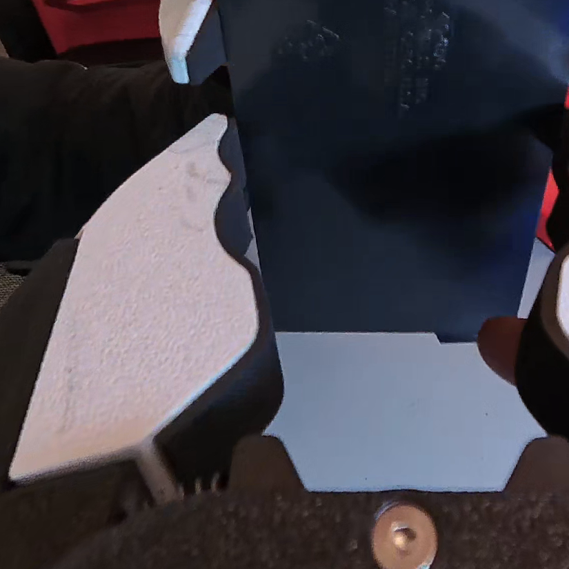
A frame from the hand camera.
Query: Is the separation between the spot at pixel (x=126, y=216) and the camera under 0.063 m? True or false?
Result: false
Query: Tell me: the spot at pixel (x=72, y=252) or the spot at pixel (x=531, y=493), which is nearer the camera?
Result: spot at pixel (x=531, y=493)
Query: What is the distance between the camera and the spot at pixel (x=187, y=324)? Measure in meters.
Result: 0.082
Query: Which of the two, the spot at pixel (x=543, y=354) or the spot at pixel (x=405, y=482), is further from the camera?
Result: spot at pixel (x=405, y=482)
